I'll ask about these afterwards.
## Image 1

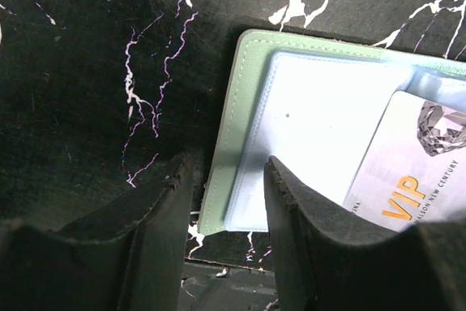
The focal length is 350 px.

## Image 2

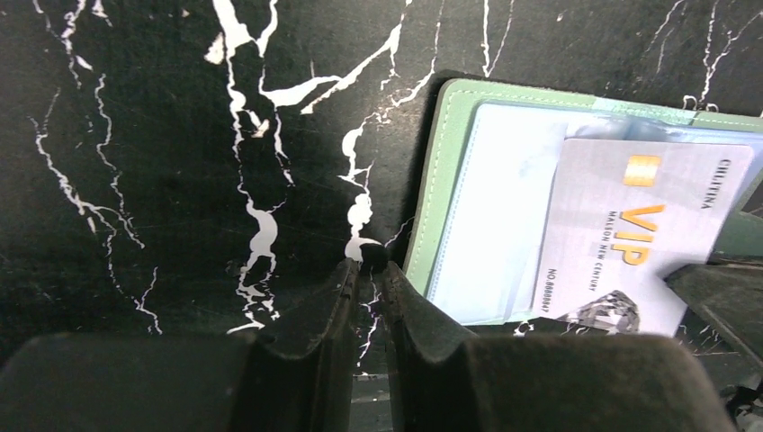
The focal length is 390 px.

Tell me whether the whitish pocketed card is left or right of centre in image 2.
right
